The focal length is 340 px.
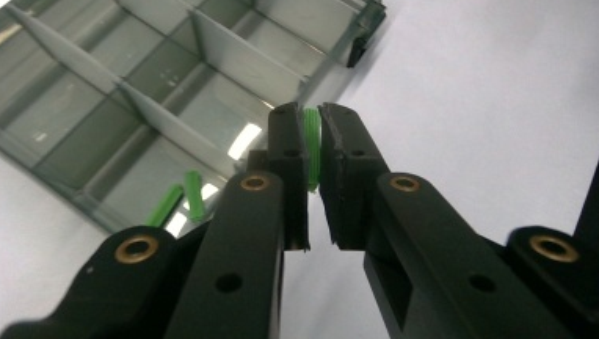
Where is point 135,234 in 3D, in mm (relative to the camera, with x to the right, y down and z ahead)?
(-32, 13, 65)

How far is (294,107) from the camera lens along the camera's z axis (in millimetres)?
110

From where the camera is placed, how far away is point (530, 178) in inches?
7.84

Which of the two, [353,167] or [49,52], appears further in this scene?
[49,52]

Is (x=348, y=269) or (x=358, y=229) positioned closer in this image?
(x=358, y=229)

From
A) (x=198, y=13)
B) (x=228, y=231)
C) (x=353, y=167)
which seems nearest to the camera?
(x=228, y=231)

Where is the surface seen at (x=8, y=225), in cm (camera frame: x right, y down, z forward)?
(-13.7, 2.6, 15.5)

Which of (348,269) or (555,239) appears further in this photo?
(348,269)

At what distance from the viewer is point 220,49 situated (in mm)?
170

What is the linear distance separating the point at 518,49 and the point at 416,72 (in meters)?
0.078

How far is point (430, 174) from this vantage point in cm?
19.1

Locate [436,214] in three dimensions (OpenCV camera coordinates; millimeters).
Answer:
(28, 9, 69)

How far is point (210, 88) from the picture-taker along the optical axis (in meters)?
0.189

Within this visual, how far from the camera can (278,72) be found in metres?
0.157

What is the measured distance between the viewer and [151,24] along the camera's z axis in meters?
0.193

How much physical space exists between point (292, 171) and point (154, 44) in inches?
6.00

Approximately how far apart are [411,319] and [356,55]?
0.153m

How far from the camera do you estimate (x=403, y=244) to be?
0.217 ft

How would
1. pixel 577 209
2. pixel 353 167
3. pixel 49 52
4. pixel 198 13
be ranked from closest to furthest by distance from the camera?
pixel 353 167 → pixel 198 13 → pixel 49 52 → pixel 577 209

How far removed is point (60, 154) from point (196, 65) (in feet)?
0.280

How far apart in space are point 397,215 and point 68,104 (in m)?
0.183

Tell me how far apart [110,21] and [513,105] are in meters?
0.248

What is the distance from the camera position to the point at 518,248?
0.208ft
